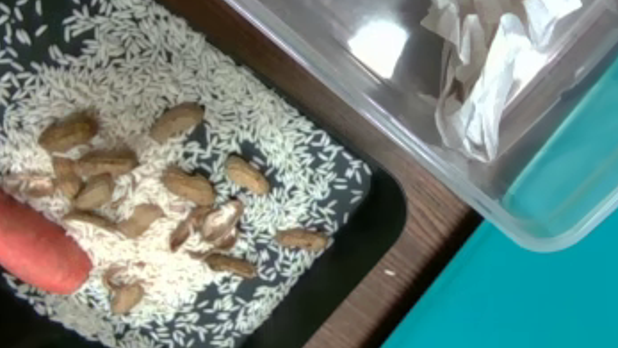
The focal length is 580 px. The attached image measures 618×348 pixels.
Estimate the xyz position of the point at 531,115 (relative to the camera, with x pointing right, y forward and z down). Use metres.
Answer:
(0.115, 0.290, -0.030)

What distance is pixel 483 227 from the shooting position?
312 millimetres

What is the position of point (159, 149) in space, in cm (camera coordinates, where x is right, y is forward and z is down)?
(-7.2, 28.7, -1.2)

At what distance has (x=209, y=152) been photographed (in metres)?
0.293

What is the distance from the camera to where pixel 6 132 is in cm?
28.2

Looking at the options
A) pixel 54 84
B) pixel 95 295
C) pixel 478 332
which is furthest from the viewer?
pixel 478 332

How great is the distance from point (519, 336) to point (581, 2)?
0.195 metres

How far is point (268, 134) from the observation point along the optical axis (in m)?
0.292

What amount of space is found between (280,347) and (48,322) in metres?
0.123

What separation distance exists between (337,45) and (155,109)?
93 millimetres

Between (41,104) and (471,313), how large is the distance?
254mm

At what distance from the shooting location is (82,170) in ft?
0.933

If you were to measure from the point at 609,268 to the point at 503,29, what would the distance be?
0.195 meters

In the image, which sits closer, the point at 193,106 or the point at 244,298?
the point at 193,106

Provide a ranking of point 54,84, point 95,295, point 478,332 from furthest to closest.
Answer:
point 478,332, point 95,295, point 54,84

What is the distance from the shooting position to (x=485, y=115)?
23.5 centimetres

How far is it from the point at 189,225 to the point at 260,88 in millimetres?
78

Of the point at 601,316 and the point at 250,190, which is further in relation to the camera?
the point at 601,316

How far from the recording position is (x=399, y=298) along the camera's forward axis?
0.332m

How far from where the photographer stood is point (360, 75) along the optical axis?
11.02 inches

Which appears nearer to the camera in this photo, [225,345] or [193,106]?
[193,106]

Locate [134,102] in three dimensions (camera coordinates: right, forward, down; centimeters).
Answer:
(-8.3, 28.2, -3.4)

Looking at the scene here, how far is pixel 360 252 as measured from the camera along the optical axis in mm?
299
